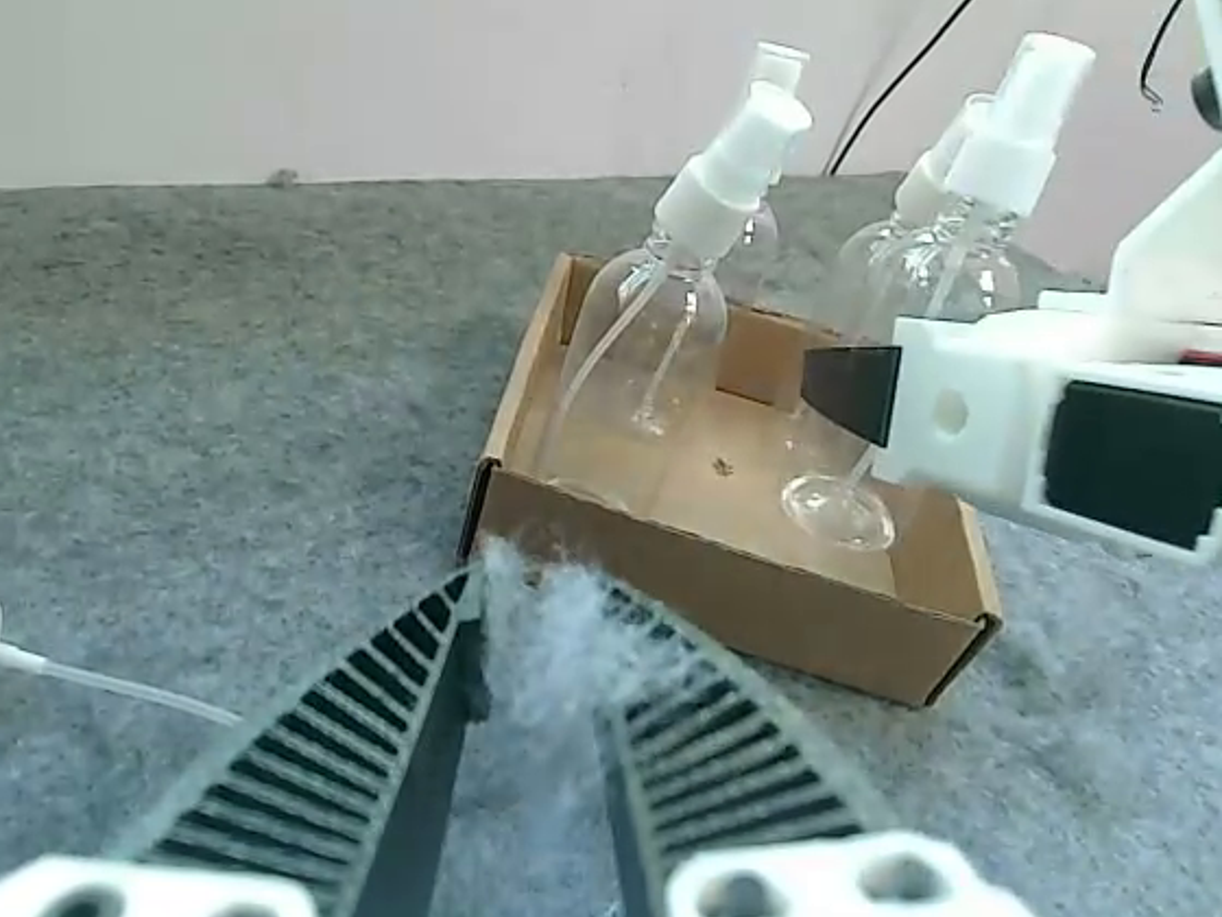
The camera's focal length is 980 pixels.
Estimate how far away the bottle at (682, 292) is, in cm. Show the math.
True size ≈ 3.5 cm
Opposite edges: (608, 265), (725, 308)
Apparent size = √((725 - 608)² + (308 - 265)²) = 125 px
Distance from the camera = focal length × true size / apparent size = 980 × 3.5 / 125 = 27.4 cm
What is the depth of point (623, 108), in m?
0.561
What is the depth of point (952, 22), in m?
0.654
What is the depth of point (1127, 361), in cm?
20.9
